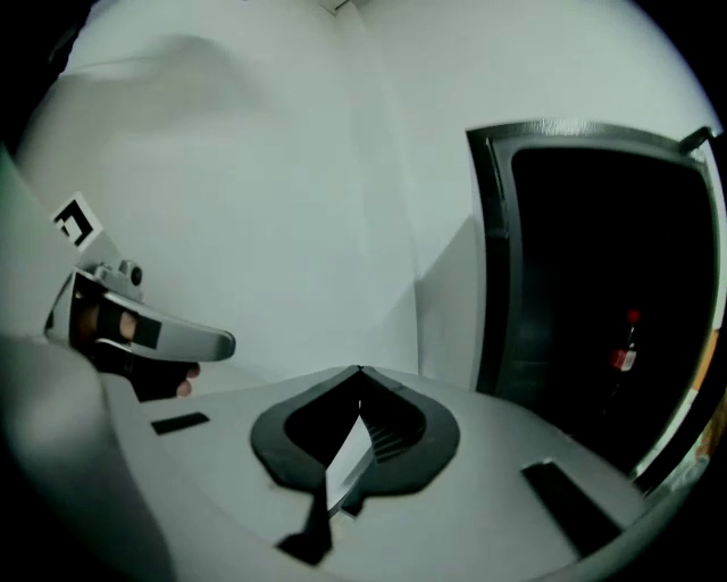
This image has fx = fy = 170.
Of the pair pixel (267, 192) and pixel (428, 283), the one farther out is pixel (428, 283).
Of pixel (247, 226) and pixel (375, 305), the one nearer the lens is pixel (247, 226).
The real-world distance between pixel (319, 294) and pixel (415, 192) is approximately 0.417 m.
In the real scene, pixel (433, 199) and pixel (375, 305) are separated by 0.382 m, point to point.
Pixel (433, 199) sits 0.464 m from the camera.
